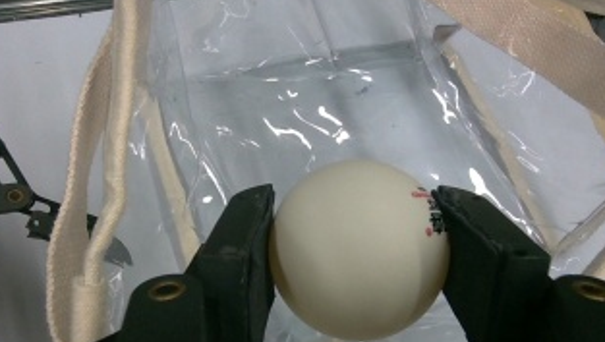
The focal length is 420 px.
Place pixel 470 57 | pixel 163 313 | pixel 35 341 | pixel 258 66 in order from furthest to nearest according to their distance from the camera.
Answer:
pixel 470 57
pixel 258 66
pixel 35 341
pixel 163 313

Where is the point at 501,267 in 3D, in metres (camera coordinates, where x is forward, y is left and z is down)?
(0.068, -0.033, 0.016)

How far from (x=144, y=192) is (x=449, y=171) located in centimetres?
21.4

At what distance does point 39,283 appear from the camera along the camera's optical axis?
0.24m

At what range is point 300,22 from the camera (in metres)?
0.34

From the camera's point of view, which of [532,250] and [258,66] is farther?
[258,66]

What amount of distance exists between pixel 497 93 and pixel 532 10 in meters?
0.16

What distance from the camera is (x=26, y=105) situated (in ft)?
0.92

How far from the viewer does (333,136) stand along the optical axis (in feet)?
1.01

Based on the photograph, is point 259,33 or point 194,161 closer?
point 194,161

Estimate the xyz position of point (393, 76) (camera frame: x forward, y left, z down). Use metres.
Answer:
(0.337, -0.073, -0.075)

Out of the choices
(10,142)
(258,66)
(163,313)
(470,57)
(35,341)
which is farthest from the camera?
(470,57)

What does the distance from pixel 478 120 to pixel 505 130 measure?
0.93 inches

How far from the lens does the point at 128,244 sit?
0.834 ft

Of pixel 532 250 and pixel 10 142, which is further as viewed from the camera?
pixel 10 142

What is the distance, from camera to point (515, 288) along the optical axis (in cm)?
6.8

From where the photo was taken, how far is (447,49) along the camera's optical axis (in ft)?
1.17

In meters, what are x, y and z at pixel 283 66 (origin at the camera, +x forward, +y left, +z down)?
(0.323, 0.014, -0.078)

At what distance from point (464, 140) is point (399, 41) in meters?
0.10

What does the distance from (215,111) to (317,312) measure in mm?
237

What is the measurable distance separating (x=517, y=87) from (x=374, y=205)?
323 mm

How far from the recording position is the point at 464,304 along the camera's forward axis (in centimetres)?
7.9

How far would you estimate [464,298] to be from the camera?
79mm
